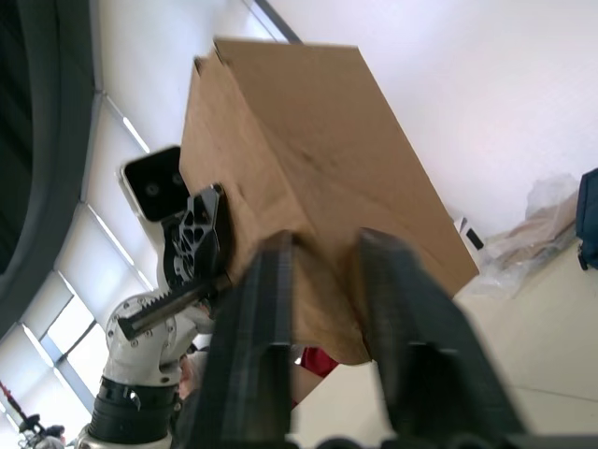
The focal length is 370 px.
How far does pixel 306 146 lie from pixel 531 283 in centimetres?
53.6

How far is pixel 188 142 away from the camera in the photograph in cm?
16.2

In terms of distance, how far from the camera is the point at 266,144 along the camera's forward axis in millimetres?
105

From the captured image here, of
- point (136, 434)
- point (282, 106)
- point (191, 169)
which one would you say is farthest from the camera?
point (136, 434)

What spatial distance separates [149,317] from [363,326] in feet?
0.371

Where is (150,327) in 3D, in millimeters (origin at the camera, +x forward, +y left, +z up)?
(172, 70, -50)

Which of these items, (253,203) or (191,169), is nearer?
(253,203)

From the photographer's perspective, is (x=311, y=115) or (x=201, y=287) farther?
(x=201, y=287)

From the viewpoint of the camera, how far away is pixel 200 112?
134mm

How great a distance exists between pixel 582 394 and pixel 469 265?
0.973 ft

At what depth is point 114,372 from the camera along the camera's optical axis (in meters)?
0.268

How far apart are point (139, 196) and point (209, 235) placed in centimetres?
9.3

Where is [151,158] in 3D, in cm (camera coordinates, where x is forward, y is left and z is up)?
(23.2, 9.4, 4.1)

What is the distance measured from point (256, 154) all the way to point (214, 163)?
0.038 metres

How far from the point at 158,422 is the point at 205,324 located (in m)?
0.090

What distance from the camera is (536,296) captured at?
1.607 ft

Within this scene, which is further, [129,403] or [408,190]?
[129,403]

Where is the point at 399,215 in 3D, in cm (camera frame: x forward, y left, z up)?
(12.2, -3.3, 0.2)

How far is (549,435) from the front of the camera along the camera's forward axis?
0.173 feet

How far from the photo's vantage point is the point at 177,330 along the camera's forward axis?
0.269m

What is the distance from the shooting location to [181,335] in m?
0.270

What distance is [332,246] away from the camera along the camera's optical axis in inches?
3.94

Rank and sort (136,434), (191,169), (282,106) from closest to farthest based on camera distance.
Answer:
(282,106) → (191,169) → (136,434)
